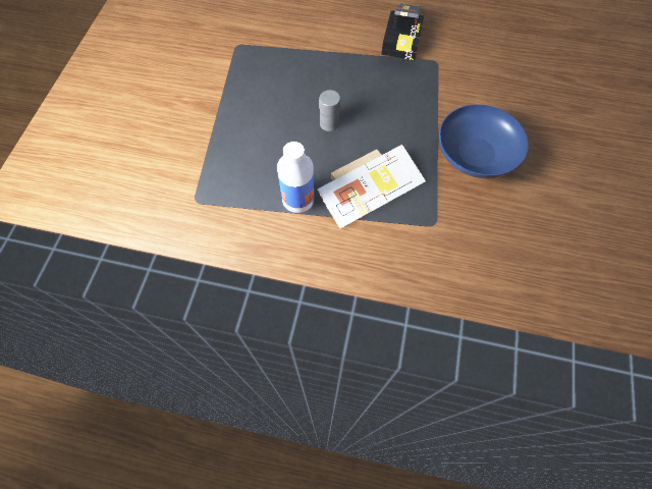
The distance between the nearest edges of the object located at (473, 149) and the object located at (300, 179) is 0.23 m.
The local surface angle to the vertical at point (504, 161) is 62 degrees.
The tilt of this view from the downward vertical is 25 degrees.
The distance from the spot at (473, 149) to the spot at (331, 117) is 0.26 m.
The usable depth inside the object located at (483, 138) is 0.04 m.
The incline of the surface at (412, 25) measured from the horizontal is 0 degrees.
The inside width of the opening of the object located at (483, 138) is 0.15 m.
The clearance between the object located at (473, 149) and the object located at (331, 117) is 0.18 m.
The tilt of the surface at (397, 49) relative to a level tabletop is 89 degrees.
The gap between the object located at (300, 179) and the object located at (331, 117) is 0.13 m.
